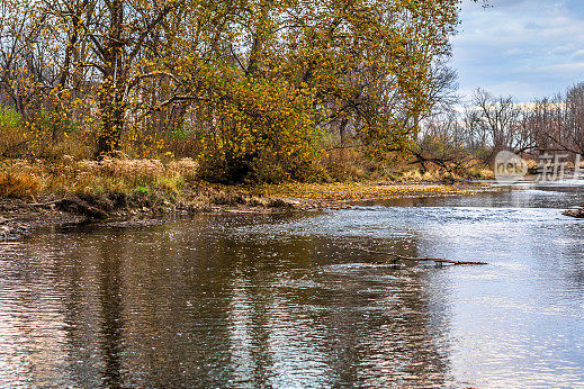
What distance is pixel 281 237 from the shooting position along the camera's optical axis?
52.4ft

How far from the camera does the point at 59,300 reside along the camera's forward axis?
9.03 meters

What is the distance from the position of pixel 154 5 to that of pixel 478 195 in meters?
15.8

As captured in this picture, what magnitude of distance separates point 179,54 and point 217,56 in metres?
1.48

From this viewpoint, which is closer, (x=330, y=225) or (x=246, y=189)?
(x=330, y=225)

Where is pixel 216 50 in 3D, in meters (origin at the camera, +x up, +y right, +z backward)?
(4.93, -2.57, -25.54)

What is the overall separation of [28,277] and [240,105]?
1397 cm

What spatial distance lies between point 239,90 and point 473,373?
59.3 ft

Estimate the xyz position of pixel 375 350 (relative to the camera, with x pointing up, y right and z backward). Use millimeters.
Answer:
(-1408, 754, -6869)

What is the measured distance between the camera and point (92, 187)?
20.3 m

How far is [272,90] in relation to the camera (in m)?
23.3

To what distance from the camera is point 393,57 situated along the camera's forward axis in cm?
2525

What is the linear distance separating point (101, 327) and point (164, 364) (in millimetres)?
1632

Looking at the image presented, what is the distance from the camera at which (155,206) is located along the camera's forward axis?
21393mm

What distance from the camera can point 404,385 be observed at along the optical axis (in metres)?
5.81

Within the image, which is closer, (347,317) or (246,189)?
(347,317)

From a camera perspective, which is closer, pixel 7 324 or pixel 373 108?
pixel 7 324

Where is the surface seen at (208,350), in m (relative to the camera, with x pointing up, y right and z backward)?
(-1.41, -0.75, -6.86)

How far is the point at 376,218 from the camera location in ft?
67.8

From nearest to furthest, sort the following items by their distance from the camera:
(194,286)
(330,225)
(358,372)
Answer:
(358,372)
(194,286)
(330,225)

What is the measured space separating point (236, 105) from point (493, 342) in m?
17.5

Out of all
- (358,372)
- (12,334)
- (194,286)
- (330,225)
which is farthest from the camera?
(330,225)

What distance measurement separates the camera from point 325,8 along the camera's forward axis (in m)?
26.0
